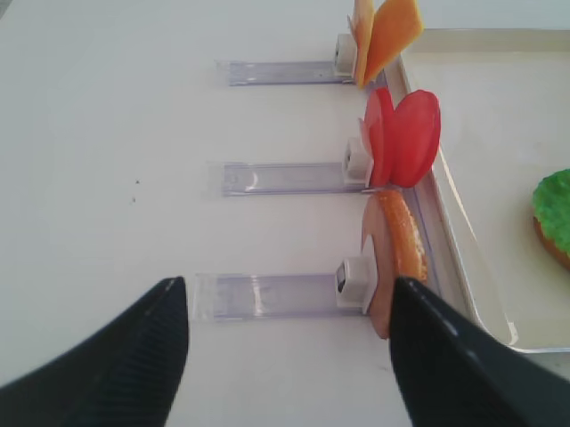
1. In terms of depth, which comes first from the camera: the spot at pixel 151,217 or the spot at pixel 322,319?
the spot at pixel 322,319
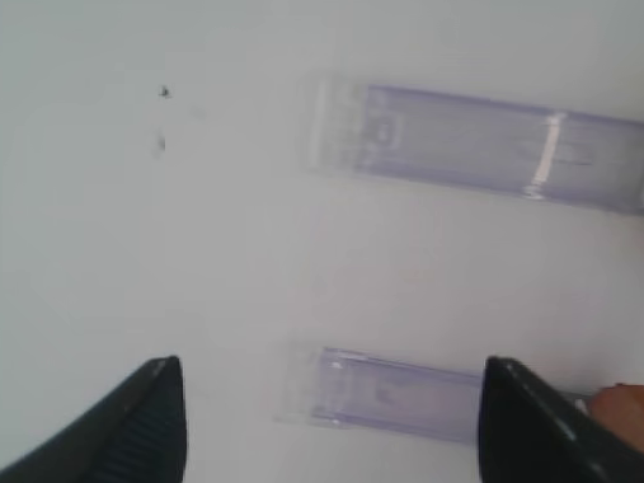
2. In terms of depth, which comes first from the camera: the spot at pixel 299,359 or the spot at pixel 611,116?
the spot at pixel 611,116
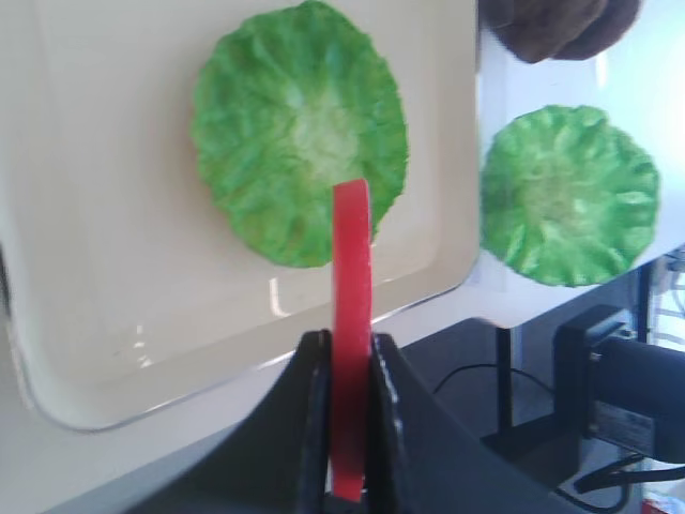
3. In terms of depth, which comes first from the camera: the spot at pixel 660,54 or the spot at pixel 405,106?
the spot at pixel 405,106
